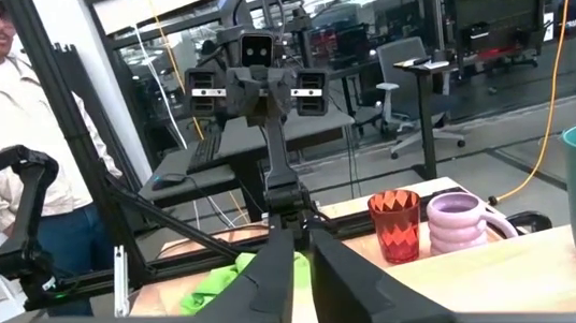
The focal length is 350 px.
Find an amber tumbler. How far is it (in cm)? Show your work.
Position in the image: (394, 204)
Edge pixels: (375, 226), (418, 226)
Size in the image = 418 - 375 = 43 px
Physical size ≈ 7.3 cm
Distance = focal length × physical size / size in the image = 350 × 7.3 / 43 = 59.4 cm
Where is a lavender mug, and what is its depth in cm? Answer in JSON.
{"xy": [459, 216], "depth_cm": 53.6}
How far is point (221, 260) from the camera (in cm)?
76.5
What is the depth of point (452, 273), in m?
0.362
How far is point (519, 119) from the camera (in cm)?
364.4
